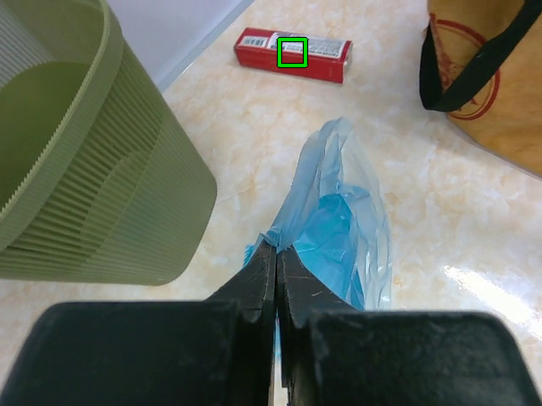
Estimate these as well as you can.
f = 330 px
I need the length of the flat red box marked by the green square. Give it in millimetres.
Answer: About 190 millimetres
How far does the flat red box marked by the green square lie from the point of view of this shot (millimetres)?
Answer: About 511 millimetres
